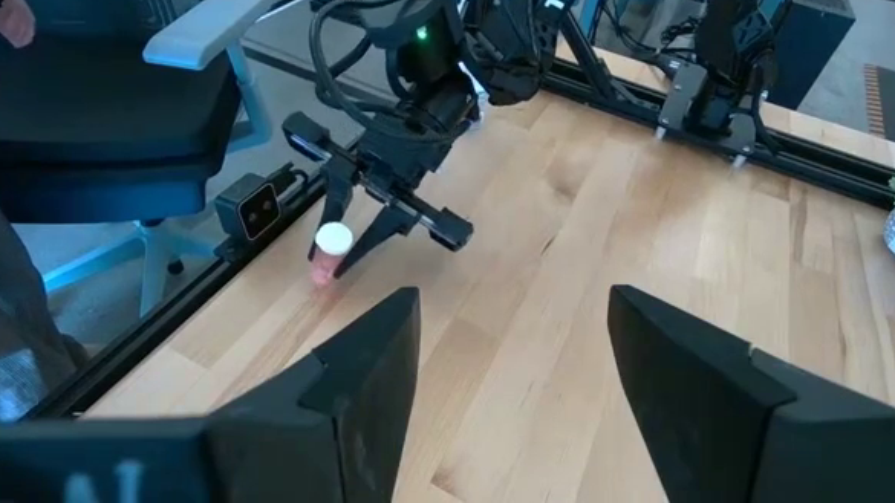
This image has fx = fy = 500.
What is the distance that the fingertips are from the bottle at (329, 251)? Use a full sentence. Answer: The gap from the gripper tips to the bottle at (329, 251) is around 31.1 cm.
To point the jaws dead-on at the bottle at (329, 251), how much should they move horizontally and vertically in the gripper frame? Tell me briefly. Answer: It's 12.6 cm left and 10.1 cm down.
